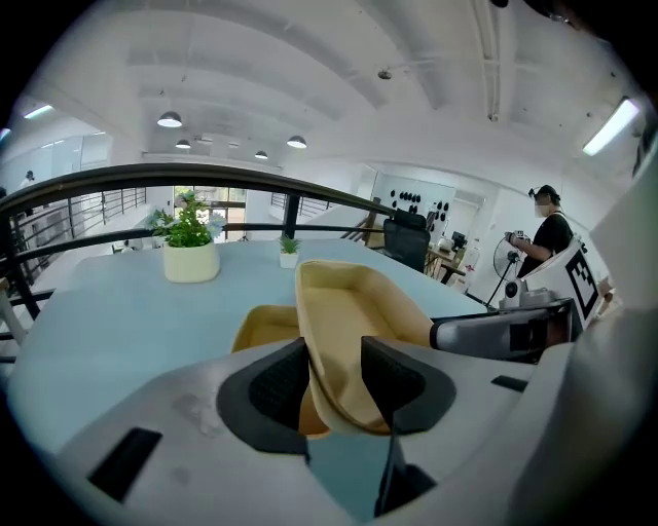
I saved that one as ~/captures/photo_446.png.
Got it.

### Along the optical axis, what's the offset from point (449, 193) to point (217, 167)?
-3.214 m

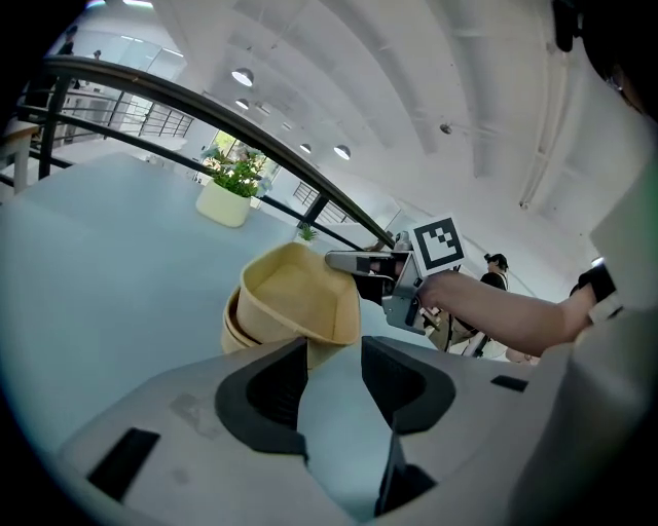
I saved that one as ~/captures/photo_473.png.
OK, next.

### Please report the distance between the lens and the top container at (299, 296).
0.173 m

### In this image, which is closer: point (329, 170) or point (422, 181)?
point (422, 181)

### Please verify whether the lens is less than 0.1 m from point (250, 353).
yep

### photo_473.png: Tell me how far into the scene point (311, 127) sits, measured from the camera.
4.102 m

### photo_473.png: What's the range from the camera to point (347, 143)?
4.351 m

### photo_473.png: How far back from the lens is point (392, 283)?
0.202 m

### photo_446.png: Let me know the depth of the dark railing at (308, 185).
0.705 m

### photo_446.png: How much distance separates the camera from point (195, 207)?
0.235 m

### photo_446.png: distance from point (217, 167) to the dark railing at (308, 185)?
0.403 m

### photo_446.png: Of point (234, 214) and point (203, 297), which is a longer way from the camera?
point (234, 214)

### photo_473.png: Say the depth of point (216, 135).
3.380 m

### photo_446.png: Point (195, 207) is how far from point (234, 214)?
6.032 m

